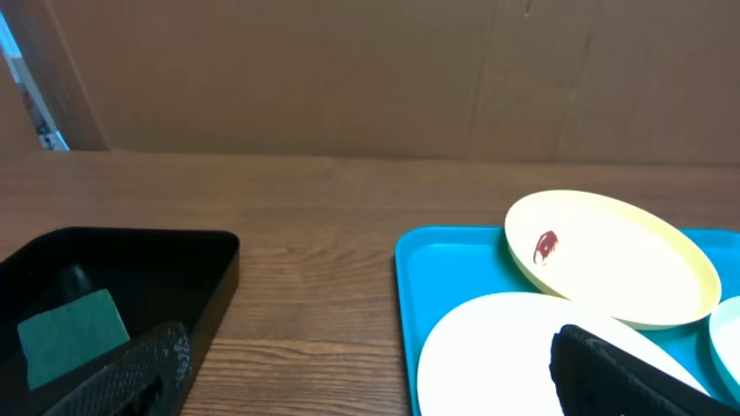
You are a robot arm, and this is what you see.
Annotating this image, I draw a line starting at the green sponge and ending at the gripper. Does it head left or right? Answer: Right.
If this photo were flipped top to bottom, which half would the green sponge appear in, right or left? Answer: Left.
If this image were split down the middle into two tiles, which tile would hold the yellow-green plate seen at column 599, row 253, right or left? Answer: Right.
